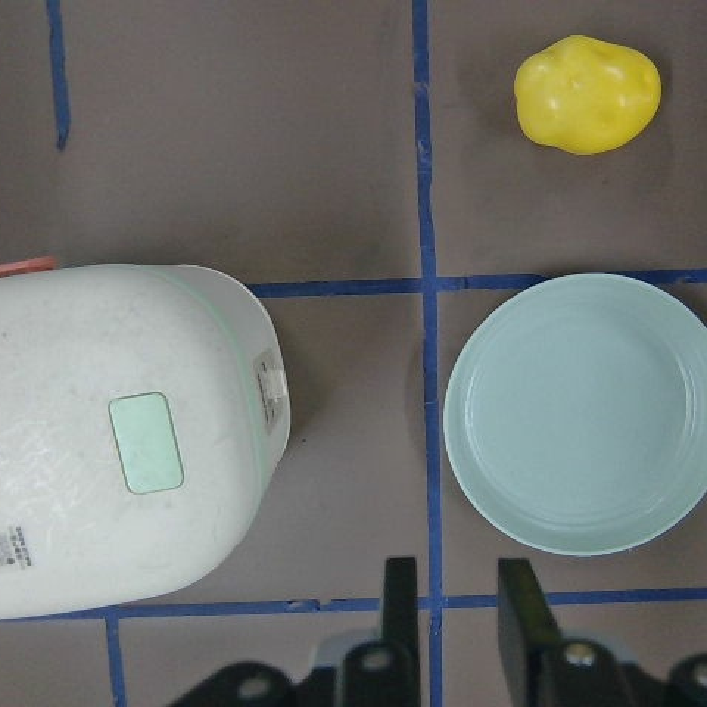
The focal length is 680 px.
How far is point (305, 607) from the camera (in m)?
0.518
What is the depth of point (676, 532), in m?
0.512
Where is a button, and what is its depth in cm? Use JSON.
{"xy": [145, 442], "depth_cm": 30.5}
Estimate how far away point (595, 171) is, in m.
0.472
